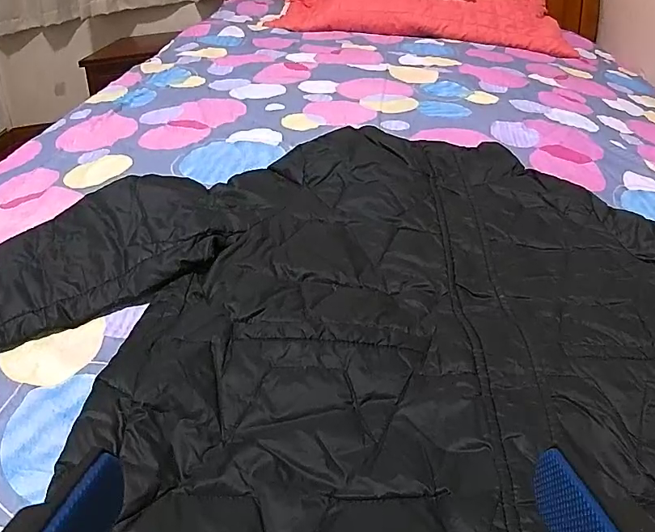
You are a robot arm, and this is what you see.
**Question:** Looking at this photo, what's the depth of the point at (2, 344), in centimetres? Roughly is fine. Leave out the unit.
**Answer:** 35

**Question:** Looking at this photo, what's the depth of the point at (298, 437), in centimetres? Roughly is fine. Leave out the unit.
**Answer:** 27

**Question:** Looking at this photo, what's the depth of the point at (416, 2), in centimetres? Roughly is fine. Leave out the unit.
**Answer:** 136

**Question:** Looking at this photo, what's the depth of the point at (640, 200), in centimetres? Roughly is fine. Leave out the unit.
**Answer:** 59

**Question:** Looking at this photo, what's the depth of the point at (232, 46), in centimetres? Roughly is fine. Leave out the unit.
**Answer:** 123

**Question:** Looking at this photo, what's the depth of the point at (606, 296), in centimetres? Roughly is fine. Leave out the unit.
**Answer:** 40

